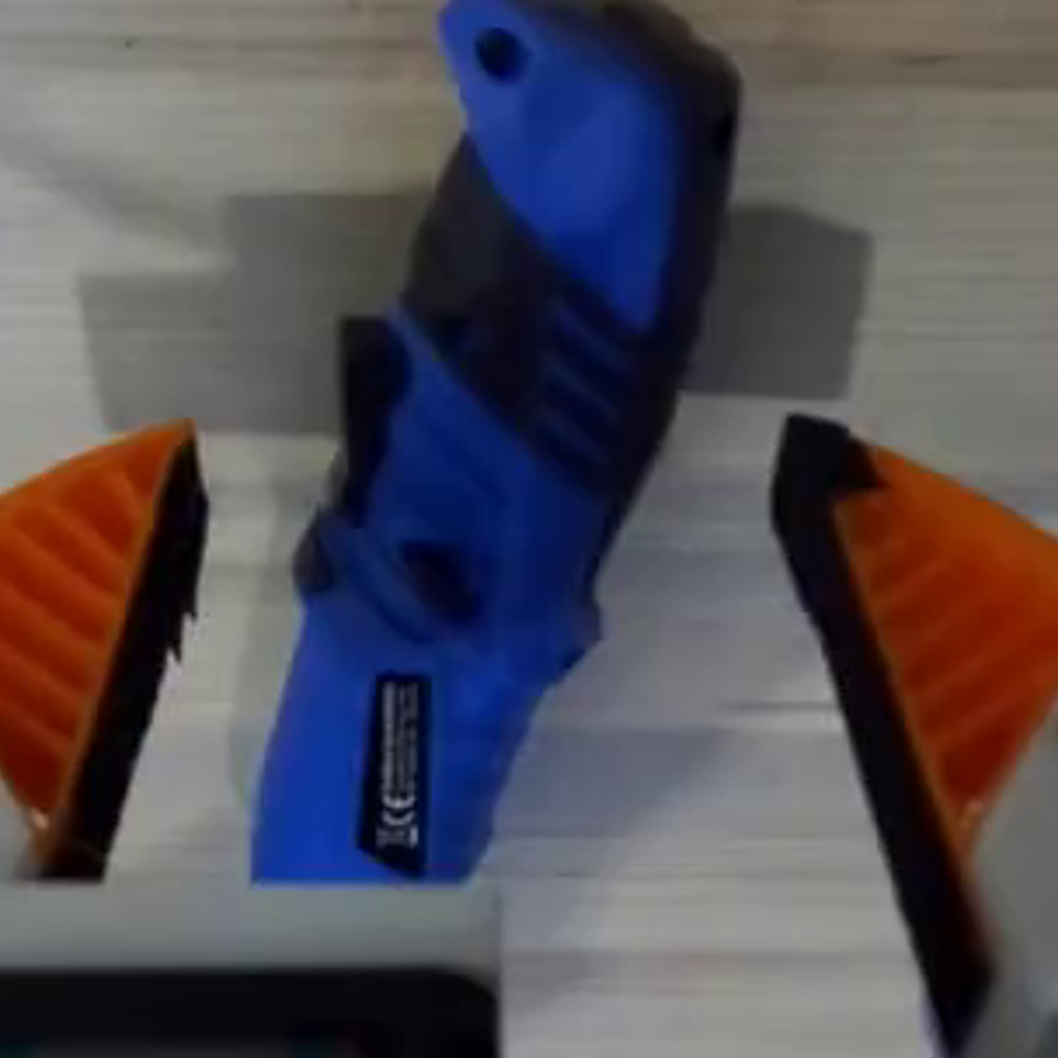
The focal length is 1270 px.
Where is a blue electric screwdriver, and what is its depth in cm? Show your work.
Position in the image: (513, 367)
Edge pixels: (345, 400), (638, 489)
Size in the image = √((638 - 345)² + (489 - 400)²) = 306 px
Physical size ≈ 4.8 cm
Depth = focal length · physical size / size in the image = 1270 · 4.8 / 306 = 19.9 cm
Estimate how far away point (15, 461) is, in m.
0.239
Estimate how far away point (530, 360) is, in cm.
18.6
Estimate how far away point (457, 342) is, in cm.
18.8
